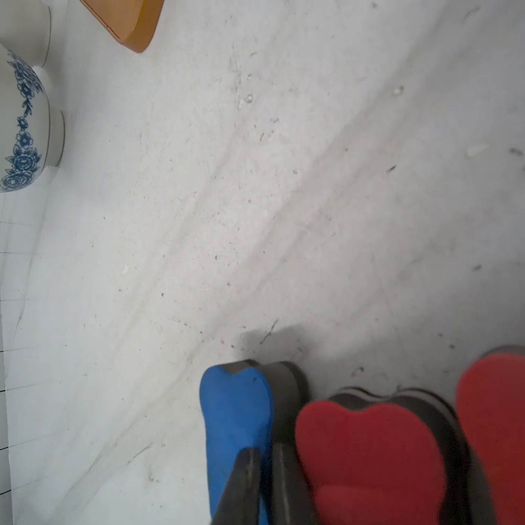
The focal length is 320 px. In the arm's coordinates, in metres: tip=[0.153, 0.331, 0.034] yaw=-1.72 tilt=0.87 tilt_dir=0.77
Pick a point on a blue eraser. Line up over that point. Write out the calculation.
Blue eraser: at (238, 406)
Spot straight below the gripper: (306, 440)
Error right in the image ≈ -0.006 m
Error up in the image ≈ 0.015 m
Image right, in the arm's axes = (cos(yaw), sin(yaw)) = (cos(-1.72), sin(-1.72)) = (-0.149, -0.989)
Image up, in the arm's axes = (-sin(yaw), cos(yaw)) = (0.989, -0.149)
Move = error right × image right + error up × image up = -0.006 × (-0.149, -0.989) + 0.015 × (0.989, -0.149) = (0.016, 0.004) m
Goal = tip + move = (0.153, 0.331) + (0.016, 0.004) = (0.169, 0.335) m
Length of the move = √(0.016² + 0.004²) = 0.016 m
Lined up to begin with (within 0.02 m)? 0.016 < 0.02, so yes
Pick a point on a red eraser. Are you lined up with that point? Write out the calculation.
Red eraser: at (372, 455)
Spot straight below the gripper: (306, 440)
Error right in the image ≈ 0.033 m
Error up in the image ≈ 0.014 m (as if seen from straight overhead; perspective puts the point's pixel below the landing spot)
Image right, in the arm's axes = (cos(yaw), sin(yaw)) = (cos(-1.72), sin(-1.72)) = (-0.149, -0.989)
Image up, in the arm's axes = (-sin(yaw), cos(yaw)) = (0.989, -0.149)
Move = error right × image right + error up × image up = 0.033 × (-0.149, -0.989) + 0.014 × (0.989, -0.149) = (0.009, -0.035) m
Goal = tip + move = (0.153, 0.331) + (0.009, -0.035) = (0.162, 0.296) m
Length of the move = √(0.009² + (-0.035)²) = 0.036 m
Lined up (within 0.02 m)? 0.036 ≥ 0.02, so no
